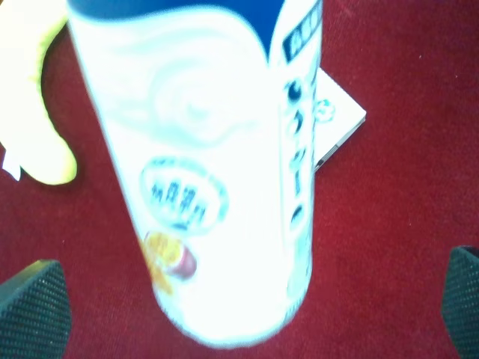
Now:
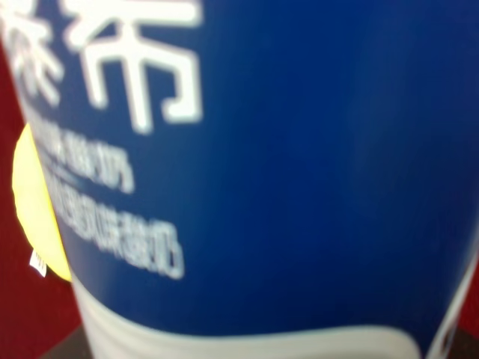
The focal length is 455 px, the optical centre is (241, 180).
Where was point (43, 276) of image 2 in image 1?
[17, 179]
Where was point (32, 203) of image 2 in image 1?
[2, 101]
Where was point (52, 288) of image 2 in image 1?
[26, 190]
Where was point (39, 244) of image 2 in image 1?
[11, 143]
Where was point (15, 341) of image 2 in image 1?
out of view
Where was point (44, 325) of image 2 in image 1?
[20, 226]
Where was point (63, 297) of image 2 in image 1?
[38, 199]
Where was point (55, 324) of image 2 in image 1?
[31, 225]
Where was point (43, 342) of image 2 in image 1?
[20, 242]
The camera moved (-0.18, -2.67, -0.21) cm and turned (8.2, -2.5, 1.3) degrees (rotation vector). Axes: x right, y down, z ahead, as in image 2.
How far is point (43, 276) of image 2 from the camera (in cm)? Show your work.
Match in image 1: (17, 179)
Lens distortion: small
Without the rotation = (17, 179) rotated by (-8.2, 2.5, -1.3) degrees = (40, 249)
Disparity in y = 249 − 276 = -27 px
Pixels from centre = 249 − 180 = 69 px
Depth = (focal length × move down − pixels from centre × move ahead) ÷ disparity = (455 × (-2.67) − 69 × (-0.21)) ÷ (-27) = (-1214.85 − (-14.49)) ÷ (-27) = -1200.36 ÷ (-27) = 44.5 cm
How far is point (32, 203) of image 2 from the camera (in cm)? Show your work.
Match in image 1: (2, 101)
Lens distortion: small
Without the rotation = (2, 101) rotated by (-8.2, 2.5, -1.3) degrees = (29, 173)
Disparity in y = 173 − 203 = -30 px
Pixels from centre = 173 − 180 = -7 px
Depth = (focal length × move down − pixels from centre × move ahead) ÷ disparity = (455 × (-2.67) − (-7) × (-0.21)) ÷ (-30) = (-1214.85 − 1.47) ÷ (-30) = -1216.32 ÷ (-30) = 40.5 cm
